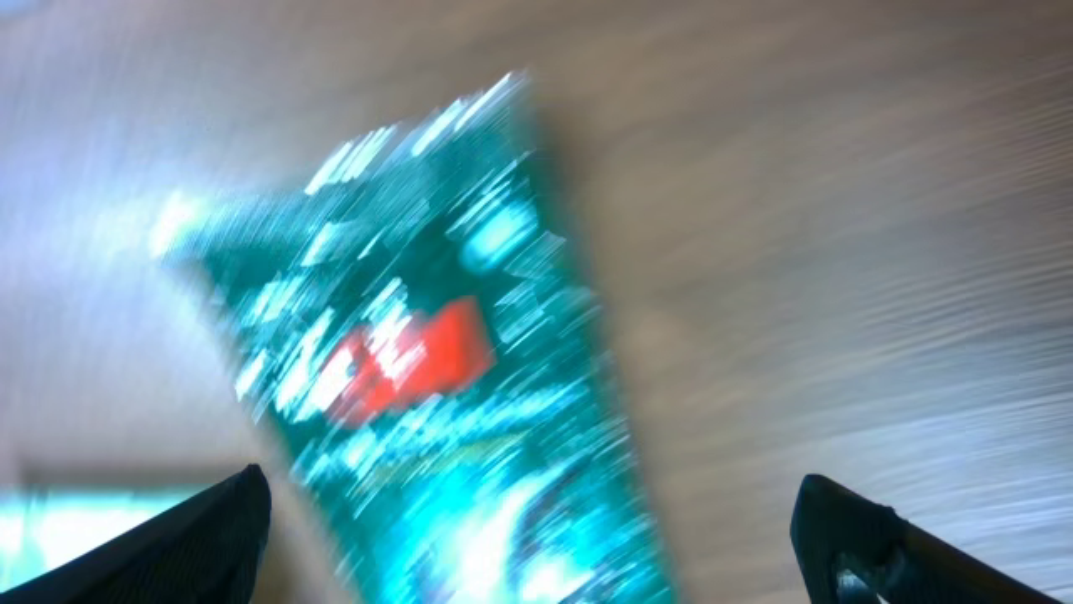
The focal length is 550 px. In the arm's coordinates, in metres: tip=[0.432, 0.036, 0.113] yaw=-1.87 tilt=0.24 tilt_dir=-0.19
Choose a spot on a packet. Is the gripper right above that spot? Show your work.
Packet: pixel (404, 299)
Going straight down, the gripper lands at: (540, 338)
Offset right in the image ≈ -0.049 m
Offset up in the image ≈ 0.014 m
Image right, in the arm's axes = (cos(yaw), sin(yaw)) = (cos(-1.87), sin(-1.87)) = (-0.295, -0.956)
Image up, in the arm's axes = (-sin(yaw), cos(yaw)) = (0.956, -0.295)
Move = offset right × image right + offset up × image up = -0.049 × (-0.295, -0.956) + 0.014 × (0.956, -0.295) = (0.028, 0.043) m
New position = tip + move = (0.432, 0.036) + (0.028, 0.043) = (0.460, 0.079) m
Length of the move = √(0.028² + 0.043²) = 0.051 m
Lined up (within 0.02 m)? 0.051 ≥ 0.02, so no
